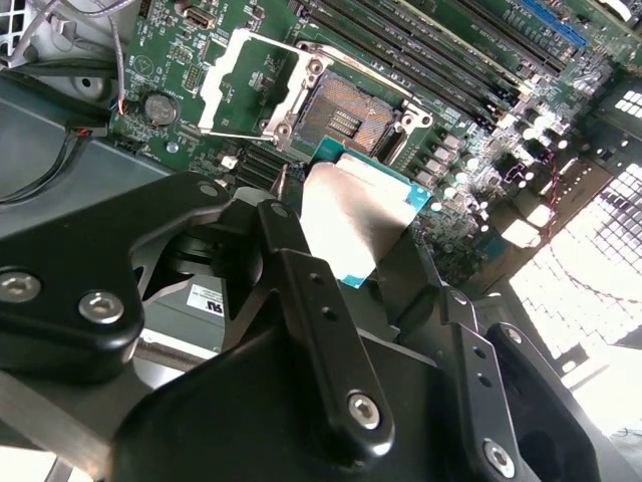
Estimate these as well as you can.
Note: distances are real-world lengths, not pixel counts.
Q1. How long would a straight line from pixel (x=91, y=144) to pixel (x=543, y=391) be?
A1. 29.4 cm

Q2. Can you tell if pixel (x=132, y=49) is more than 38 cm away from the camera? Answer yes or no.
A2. no

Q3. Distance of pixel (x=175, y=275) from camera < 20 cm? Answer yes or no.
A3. yes

